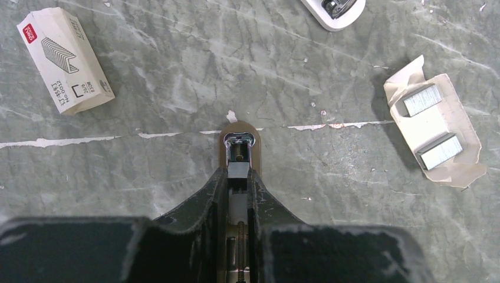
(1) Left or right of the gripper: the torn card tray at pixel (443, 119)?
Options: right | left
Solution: right
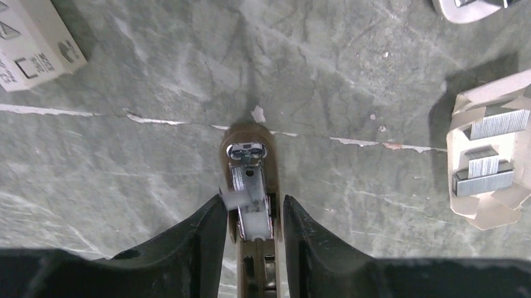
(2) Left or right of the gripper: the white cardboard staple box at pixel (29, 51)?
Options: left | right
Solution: left
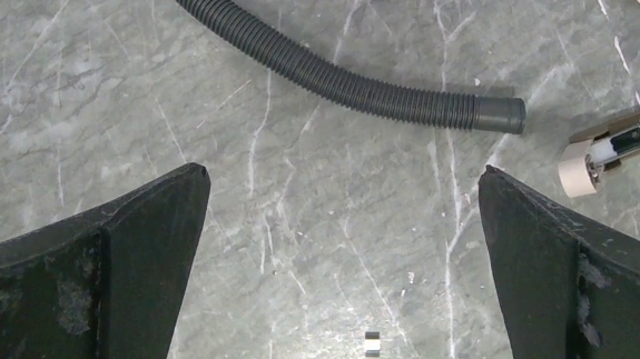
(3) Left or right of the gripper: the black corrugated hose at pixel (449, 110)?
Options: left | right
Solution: right
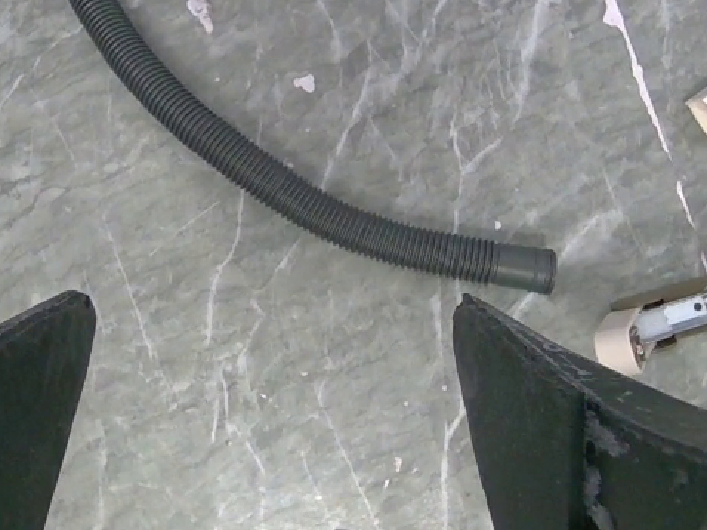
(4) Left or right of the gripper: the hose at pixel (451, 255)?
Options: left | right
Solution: right
